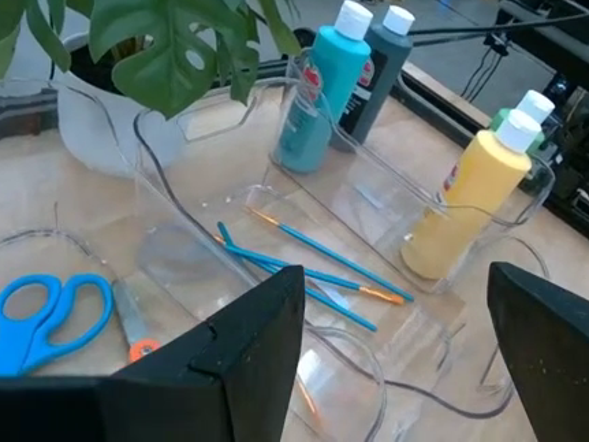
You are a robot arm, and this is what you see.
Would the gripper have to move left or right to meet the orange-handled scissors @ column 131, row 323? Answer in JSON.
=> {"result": "left"}
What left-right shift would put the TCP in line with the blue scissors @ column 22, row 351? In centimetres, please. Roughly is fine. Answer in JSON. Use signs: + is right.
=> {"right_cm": -18}
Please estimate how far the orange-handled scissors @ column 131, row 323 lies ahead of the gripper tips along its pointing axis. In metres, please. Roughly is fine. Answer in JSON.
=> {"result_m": 0.13}
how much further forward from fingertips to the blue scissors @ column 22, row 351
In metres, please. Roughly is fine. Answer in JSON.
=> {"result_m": 0.09}
